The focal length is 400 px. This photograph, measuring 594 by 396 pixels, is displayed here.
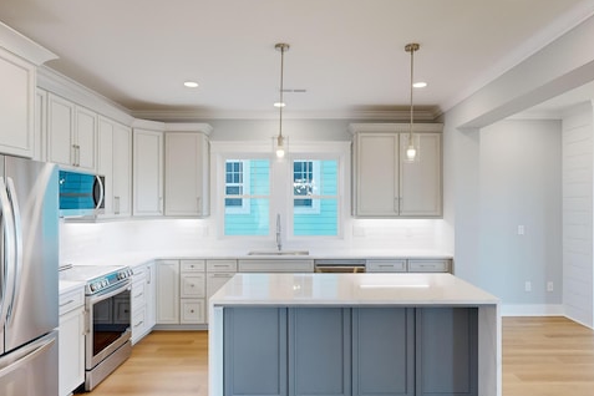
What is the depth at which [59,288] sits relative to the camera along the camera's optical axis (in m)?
2.83

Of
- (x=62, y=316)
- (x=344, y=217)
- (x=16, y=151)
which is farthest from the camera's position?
(x=344, y=217)

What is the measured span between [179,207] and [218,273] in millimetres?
945

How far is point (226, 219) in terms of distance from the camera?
5.33m

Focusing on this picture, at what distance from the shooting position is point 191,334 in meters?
4.70

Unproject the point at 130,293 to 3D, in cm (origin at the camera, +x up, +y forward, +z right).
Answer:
(-91, 402, -157)

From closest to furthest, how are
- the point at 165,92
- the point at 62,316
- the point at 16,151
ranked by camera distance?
the point at 16,151, the point at 62,316, the point at 165,92

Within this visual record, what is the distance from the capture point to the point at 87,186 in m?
3.60

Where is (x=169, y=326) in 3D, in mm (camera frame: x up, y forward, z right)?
(-1494, 4823, -1450)

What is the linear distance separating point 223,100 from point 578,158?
421 centimetres

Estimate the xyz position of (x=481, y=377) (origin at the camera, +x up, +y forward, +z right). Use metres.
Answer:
(-1.23, 2.64, 1.26)

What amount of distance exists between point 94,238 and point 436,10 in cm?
398

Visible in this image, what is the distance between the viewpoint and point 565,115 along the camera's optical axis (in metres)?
4.74

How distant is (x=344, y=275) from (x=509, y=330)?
8.09 ft

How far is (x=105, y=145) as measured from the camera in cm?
416

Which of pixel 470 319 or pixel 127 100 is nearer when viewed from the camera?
pixel 470 319

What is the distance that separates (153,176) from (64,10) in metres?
2.49

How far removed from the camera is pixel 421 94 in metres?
4.15

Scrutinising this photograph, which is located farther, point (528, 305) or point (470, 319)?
point (528, 305)

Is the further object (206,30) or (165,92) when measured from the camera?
(165,92)

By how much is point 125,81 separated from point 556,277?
5387 mm

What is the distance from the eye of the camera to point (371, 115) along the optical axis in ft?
16.3

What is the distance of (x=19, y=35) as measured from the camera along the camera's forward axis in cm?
240
